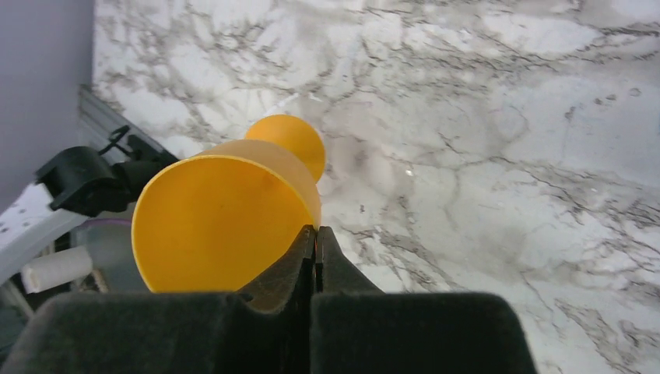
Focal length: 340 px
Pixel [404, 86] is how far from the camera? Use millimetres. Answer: Pixel [404, 86] sits about 305 mm away.
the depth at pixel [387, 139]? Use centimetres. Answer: It's roughly 32.4 cm from the lens.
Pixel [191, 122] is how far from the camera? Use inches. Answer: Estimated at 19.0 in.
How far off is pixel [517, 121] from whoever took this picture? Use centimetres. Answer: About 26.2 cm.
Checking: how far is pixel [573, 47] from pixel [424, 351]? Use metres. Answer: roughly 0.284 m
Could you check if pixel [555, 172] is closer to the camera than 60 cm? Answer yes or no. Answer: yes
